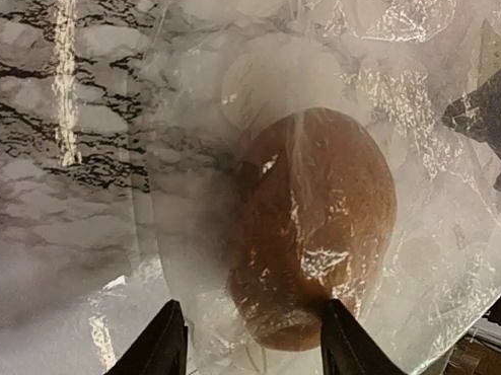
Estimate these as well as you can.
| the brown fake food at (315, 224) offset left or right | 2 cm to the right |
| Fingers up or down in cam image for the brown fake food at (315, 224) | up |
